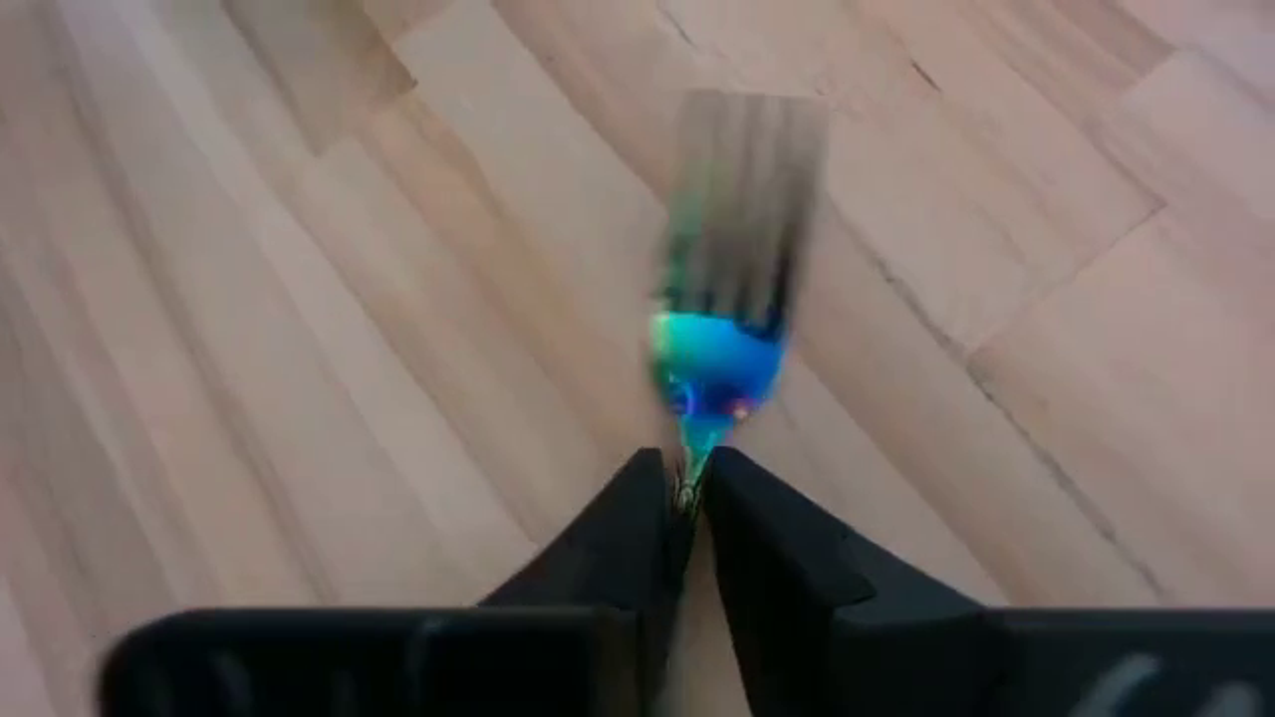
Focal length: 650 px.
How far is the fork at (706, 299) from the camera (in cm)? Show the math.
Real span ~ 2.0 cm
Edges: (659, 293), (789, 312)
Apparent span = sqrt((789 - 659)**2 + (312 - 293)**2) = 131 px
Depth = focal length * real span / apparent span = 650 * 2.0 / 131 = 9.9 cm
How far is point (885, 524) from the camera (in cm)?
9.2
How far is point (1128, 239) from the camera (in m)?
0.096
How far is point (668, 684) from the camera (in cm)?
8.8
